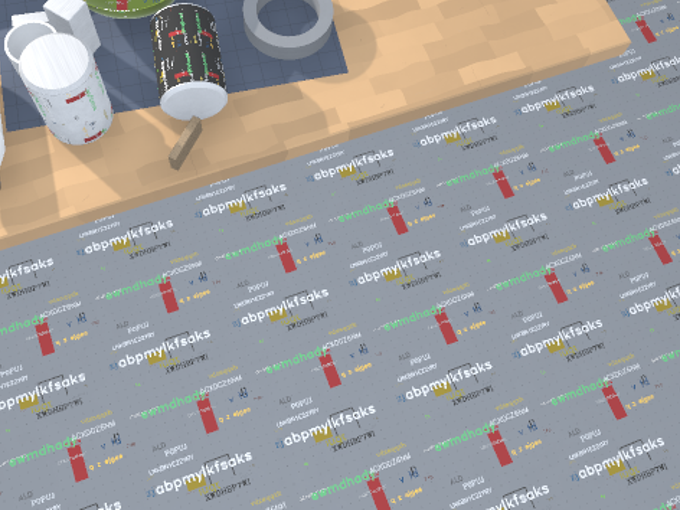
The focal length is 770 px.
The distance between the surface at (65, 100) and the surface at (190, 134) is 5.4 inches.
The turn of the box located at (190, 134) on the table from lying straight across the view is 66 degrees.
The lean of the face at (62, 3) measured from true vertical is 90 degrees.
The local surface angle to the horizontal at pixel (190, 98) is 90 degrees.
